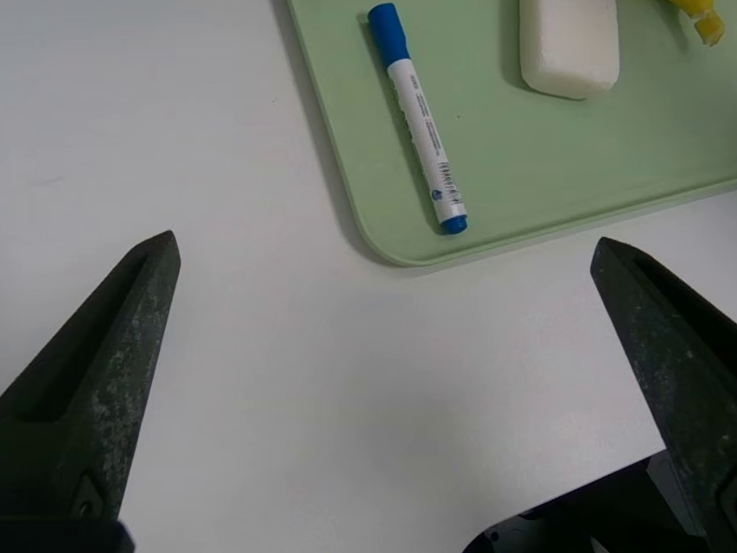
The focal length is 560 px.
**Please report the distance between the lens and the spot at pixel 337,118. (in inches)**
The depth is 12.7 inches.

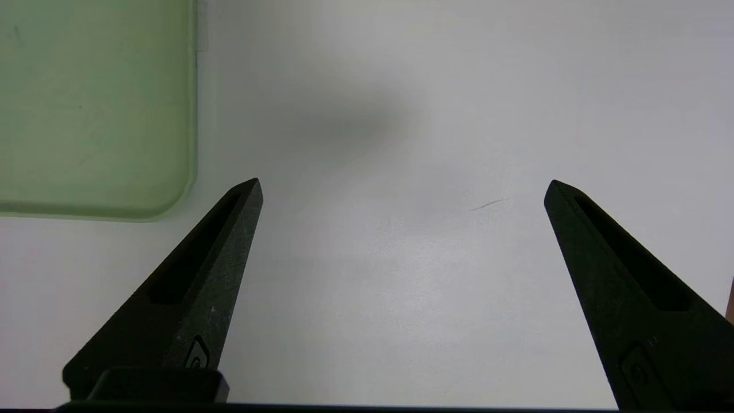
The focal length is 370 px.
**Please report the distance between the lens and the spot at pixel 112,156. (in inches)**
The depth is 9.5 inches.

